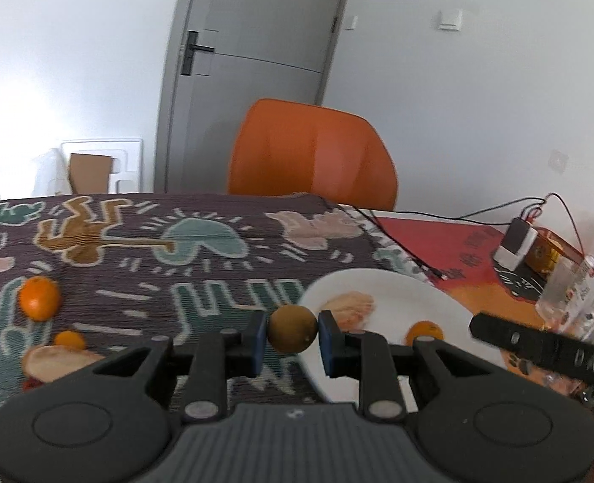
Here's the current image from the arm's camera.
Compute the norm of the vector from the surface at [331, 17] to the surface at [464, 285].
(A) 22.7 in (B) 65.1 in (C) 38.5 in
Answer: B
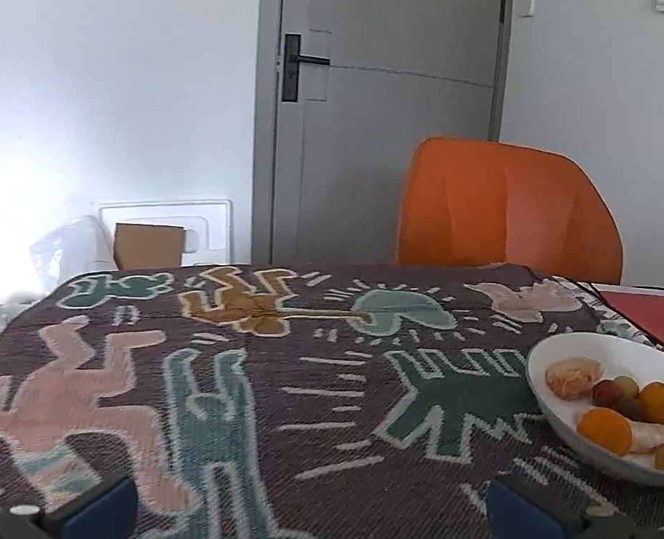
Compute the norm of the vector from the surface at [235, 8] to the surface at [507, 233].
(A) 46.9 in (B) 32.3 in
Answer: A
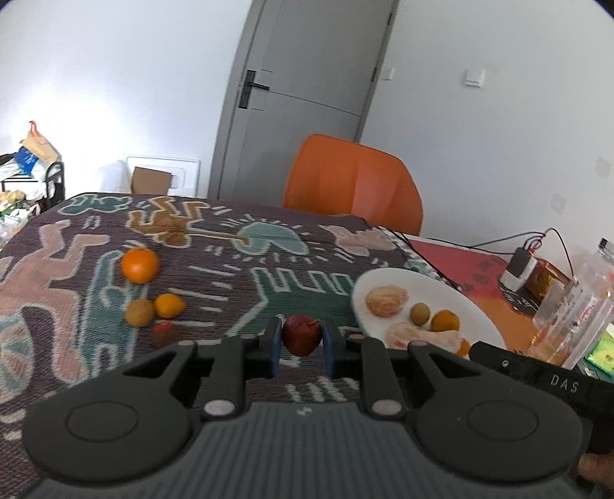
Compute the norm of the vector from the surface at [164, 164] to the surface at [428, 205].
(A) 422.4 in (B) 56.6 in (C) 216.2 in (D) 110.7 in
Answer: B
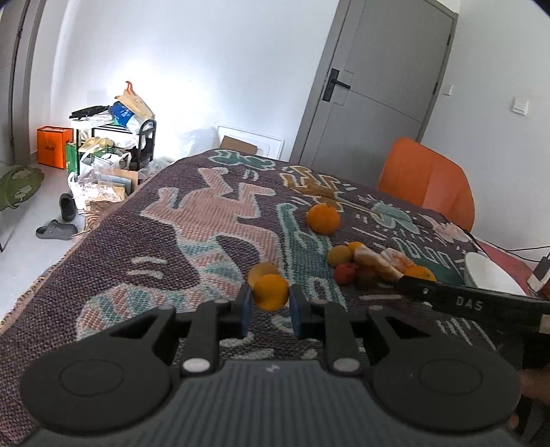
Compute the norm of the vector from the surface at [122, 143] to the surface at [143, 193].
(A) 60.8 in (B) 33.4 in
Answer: A
